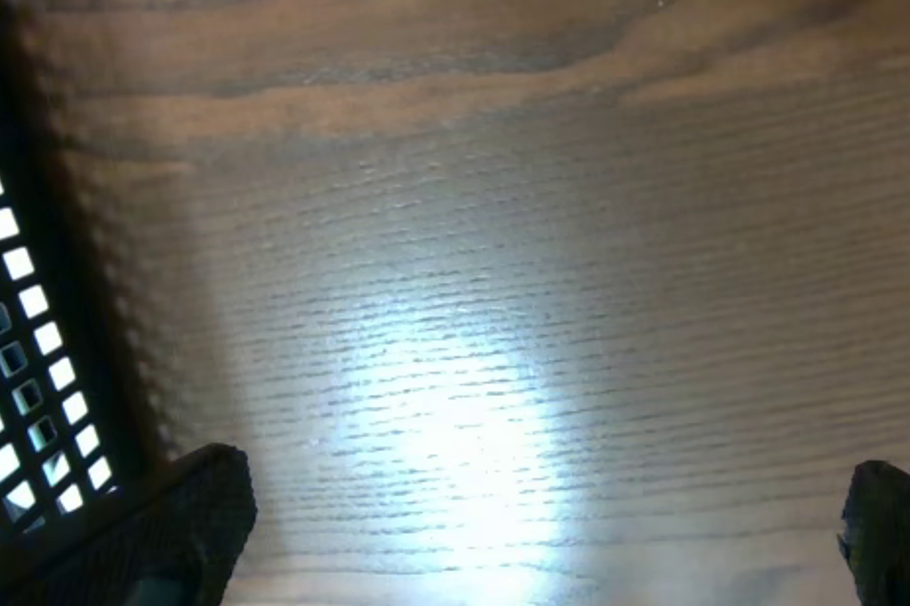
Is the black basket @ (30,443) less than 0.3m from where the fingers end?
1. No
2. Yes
2. Yes
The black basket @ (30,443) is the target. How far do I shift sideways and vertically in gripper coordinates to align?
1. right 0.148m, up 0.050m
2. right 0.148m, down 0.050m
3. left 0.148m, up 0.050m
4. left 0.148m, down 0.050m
4. left 0.148m, down 0.050m
